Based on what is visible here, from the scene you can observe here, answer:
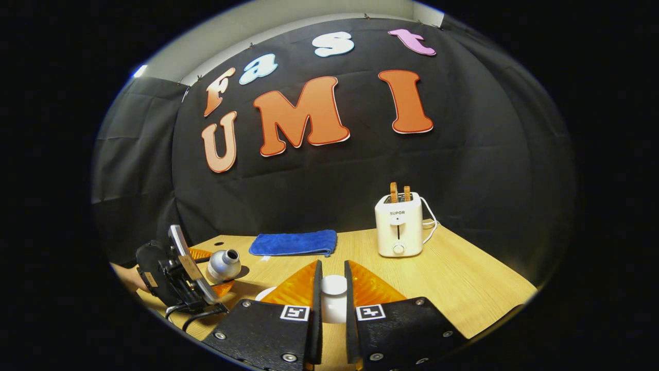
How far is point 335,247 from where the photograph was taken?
20.12 inches

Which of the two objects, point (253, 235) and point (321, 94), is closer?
point (321, 94)

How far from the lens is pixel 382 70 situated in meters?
0.433

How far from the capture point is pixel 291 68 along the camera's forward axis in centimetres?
50.6

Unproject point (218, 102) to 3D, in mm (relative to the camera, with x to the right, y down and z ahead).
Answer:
(-612, -537, 605)

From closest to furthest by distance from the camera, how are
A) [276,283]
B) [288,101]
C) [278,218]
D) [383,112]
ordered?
[276,283], [383,112], [288,101], [278,218]

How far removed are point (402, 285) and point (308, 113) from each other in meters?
0.643

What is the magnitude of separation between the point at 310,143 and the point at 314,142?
1.6cm

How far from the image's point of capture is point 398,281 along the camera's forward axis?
0.266 m

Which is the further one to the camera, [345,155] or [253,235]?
[253,235]

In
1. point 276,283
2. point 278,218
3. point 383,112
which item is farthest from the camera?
point 278,218

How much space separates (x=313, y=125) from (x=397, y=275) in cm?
57.5

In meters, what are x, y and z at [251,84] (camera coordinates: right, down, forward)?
(-0.378, -0.568, 0.555)

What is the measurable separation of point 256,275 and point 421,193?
609 mm

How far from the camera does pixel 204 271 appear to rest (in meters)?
0.355

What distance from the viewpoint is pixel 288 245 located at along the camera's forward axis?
21.11 inches

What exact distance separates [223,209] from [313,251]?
0.570 m

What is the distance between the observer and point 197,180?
721 mm

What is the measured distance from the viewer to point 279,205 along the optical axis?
645 millimetres

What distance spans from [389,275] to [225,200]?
78.4 cm

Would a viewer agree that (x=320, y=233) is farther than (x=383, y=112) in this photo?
Yes

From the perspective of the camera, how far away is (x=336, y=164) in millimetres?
565

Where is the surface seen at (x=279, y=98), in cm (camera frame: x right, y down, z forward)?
(-20.9, -42.1, 54.6)
